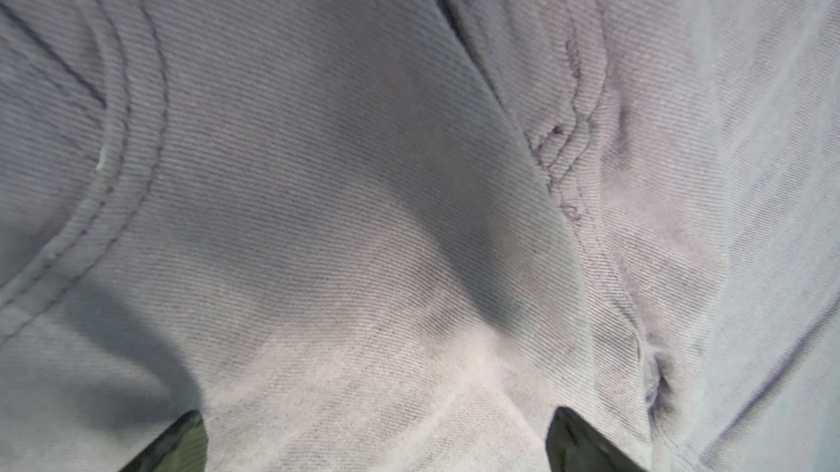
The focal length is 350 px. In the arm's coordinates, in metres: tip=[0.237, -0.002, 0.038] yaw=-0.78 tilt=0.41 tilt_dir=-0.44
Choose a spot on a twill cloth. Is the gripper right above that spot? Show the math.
Twill cloth: pixel (321, 153)
Where the gripper would land: (354, 350)
Gap right in the image ≈ -0.007 m
Gap up in the image ≈ 0.062 m
Image right, in the arm's axes = (cos(yaw), sin(yaw)) = (cos(-0.78), sin(-0.78)) = (0.711, -0.703)
Image up, in the arm's axes = (-sin(yaw), cos(yaw)) = (0.703, 0.711)
Move = gap right * image right + gap up * image up = -0.007 * (0.711, -0.703) + 0.062 * (0.703, 0.711) = (0.039, 0.049) m
Target = tip + move = (0.237, -0.002) + (0.039, 0.049) = (0.276, 0.047) m
Length of the move = sqrt(0.039^2 + 0.049^2) = 0.063 m
Lined up (within 0.02 m)? 0.063 >= 0.02, so no
